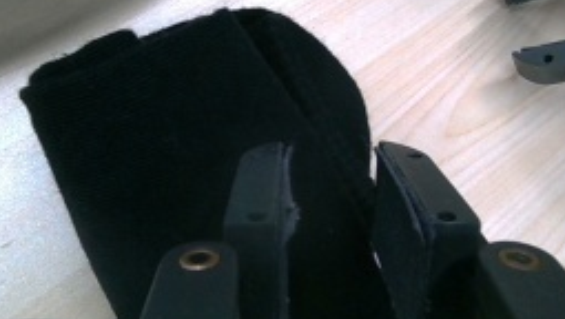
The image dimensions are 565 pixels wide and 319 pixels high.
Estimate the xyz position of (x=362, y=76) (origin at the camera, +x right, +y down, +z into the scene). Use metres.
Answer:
(0.029, -0.030, 0.172)

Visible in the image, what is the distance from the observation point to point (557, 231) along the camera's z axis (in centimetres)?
19.0

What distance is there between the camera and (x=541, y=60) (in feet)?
0.55

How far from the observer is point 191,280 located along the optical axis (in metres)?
0.07

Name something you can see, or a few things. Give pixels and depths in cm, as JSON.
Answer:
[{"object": "folded black cloth", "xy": [191, 153], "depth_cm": 10.1}]

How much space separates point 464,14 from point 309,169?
12.5cm

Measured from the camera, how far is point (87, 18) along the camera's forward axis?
145 millimetres

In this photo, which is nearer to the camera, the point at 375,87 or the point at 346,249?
the point at 346,249

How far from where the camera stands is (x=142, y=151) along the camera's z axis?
0.325 ft

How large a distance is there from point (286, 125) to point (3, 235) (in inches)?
3.39

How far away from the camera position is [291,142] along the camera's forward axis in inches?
4.05

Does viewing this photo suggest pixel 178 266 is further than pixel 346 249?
No

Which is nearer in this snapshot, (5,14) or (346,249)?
(346,249)

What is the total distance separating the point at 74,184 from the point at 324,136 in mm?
53

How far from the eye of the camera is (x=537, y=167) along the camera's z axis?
0.19 m

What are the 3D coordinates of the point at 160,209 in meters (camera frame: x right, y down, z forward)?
(-0.025, 0.010, 0.101)

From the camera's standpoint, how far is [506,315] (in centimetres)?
6.0

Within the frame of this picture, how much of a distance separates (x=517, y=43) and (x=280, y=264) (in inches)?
6.67
